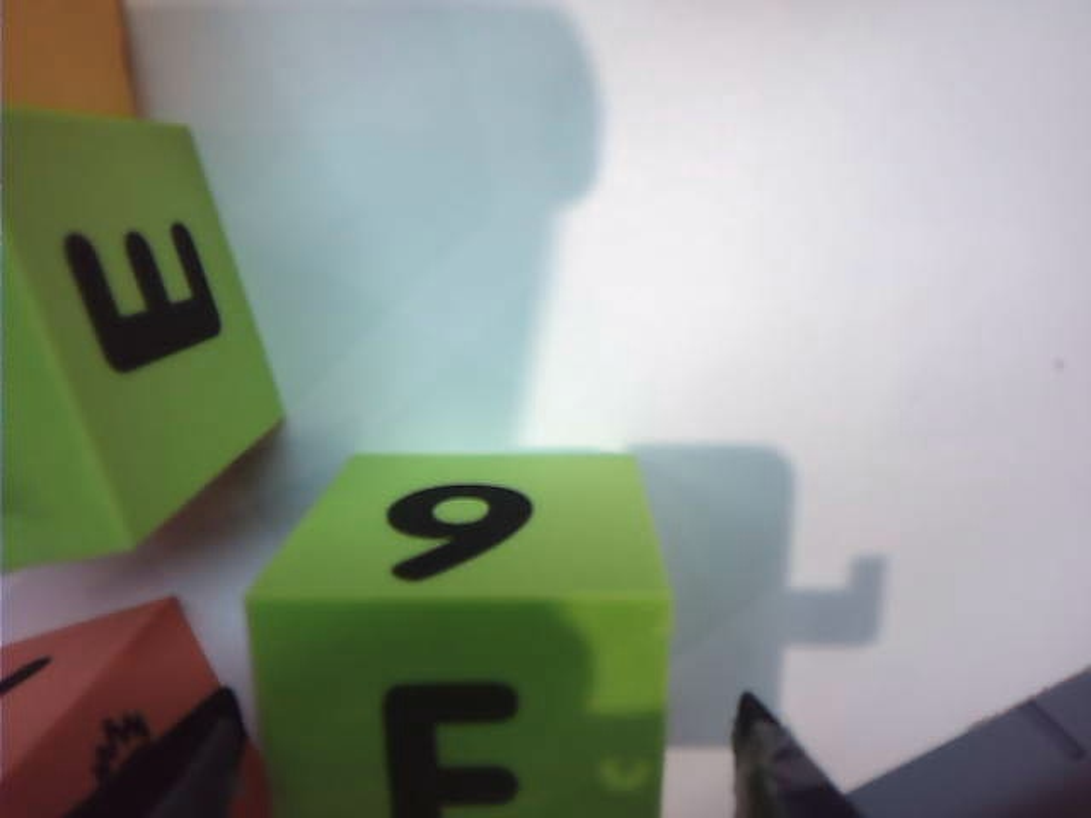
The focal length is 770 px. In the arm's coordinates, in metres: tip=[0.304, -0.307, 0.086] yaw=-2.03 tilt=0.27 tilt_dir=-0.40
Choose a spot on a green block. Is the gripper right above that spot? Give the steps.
Green block: at (138, 382)
Spot straight below the gripper: (486, 709)
Error right in the image ~ -0.045 m
Error up in the image ~ 0.038 m
Image right, in the arm's axes = (cos(yaw), sin(yaw)) = (cos(-2.03), sin(-2.03)) = (-0.443, -0.896)
Image up, in the arm's axes = (-sin(yaw), cos(yaw)) = (0.896, -0.443)
Move = error right * image right + error up * image up = -0.045 * (-0.443, -0.896) + 0.038 * (0.896, -0.443) = (0.054, 0.023) m
New position = tip + move = (0.304, -0.307) + (0.054, 0.023) = (0.358, -0.284) m
Length of the move = sqrt(0.054**2 + 0.023**2) = 0.059 m
Lined up (within 0.02 m)? 0.059 >= 0.02, so no
